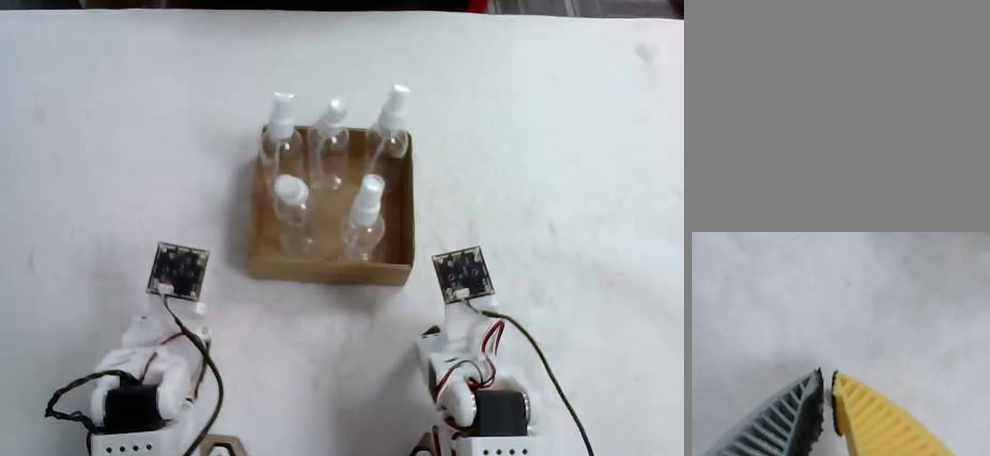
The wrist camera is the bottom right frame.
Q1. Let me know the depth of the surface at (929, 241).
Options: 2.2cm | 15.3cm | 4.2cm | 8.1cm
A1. 15.3cm

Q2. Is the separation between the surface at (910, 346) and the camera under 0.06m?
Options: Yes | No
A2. No

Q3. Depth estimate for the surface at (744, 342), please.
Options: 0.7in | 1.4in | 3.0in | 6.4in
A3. 6.4in

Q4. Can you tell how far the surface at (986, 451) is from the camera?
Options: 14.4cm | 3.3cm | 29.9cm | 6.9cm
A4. 14.4cm

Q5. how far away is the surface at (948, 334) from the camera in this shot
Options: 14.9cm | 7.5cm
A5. 14.9cm

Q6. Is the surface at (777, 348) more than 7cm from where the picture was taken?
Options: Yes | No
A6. Yes

